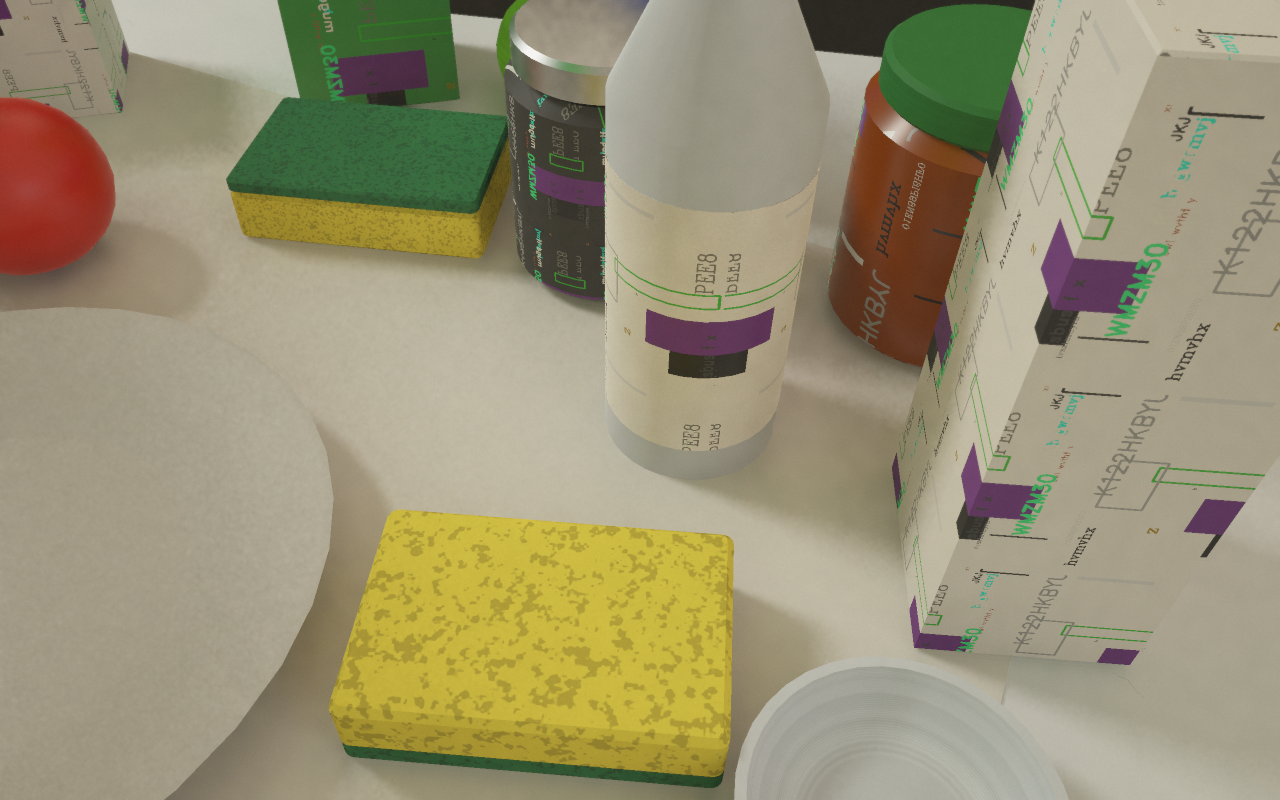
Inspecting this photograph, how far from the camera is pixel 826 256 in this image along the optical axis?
0.441 metres

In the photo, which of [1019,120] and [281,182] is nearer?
[1019,120]

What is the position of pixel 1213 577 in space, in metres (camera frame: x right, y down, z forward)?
(0.184, 0.057, 0.331)

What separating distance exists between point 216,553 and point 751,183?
0.644ft

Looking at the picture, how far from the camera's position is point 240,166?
425 mm

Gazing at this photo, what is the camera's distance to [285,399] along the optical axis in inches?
13.57

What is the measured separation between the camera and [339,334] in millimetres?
399

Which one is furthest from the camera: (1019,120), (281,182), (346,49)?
(346,49)

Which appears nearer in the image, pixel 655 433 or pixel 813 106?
pixel 813 106

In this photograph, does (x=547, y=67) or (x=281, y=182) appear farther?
(x=281, y=182)

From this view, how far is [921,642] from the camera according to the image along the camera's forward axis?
1.003 feet

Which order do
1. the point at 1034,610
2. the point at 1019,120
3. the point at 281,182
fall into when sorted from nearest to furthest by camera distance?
1. the point at 1019,120
2. the point at 1034,610
3. the point at 281,182

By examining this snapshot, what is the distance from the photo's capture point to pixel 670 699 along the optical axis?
0.267 m

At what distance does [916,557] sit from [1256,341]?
0.124m

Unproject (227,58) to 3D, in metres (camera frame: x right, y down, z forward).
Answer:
(-0.219, -0.181, 0.548)

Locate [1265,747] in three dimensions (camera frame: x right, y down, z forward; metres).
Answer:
(0.176, 0.098, 0.290)

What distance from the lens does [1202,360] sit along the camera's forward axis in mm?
220

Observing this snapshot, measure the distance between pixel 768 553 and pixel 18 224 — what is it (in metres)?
0.298

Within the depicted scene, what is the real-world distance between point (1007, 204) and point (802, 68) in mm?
62

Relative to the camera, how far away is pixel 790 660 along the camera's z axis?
30.5 centimetres

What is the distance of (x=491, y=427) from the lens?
36.7cm

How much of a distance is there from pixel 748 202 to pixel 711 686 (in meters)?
0.127

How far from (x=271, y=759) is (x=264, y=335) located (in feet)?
0.575
